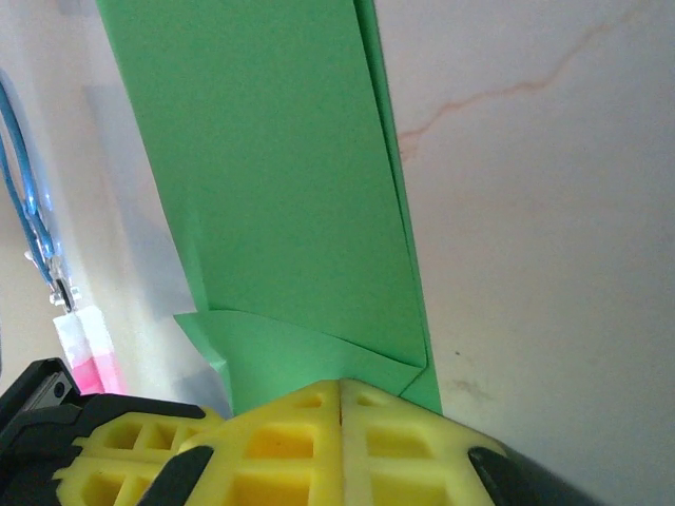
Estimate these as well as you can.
Can you tell how far the spot at pixel x=351, y=402 is from the camera?
Roughly 0.079 metres
Can you tell how far the spot at pixel x=66, y=261 is from the camera?
Roughly 0.423 metres
Can you tell how far the spot at pixel x=349, y=285 is from the camera?
Roughly 0.080 metres
Can you tell how far the spot at pixel x=409, y=259 is from the camera?
Roughly 0.067 metres
Can you tell how far the spot at pixel x=16, y=185 is from the camera?
Roughly 0.529 metres
Can you tell how far the spot at pixel x=169, y=105 is from the camera?
Roughly 0.117 metres
is the spot at pixel x=392, y=417 closer than 0.2 metres to the camera
Yes
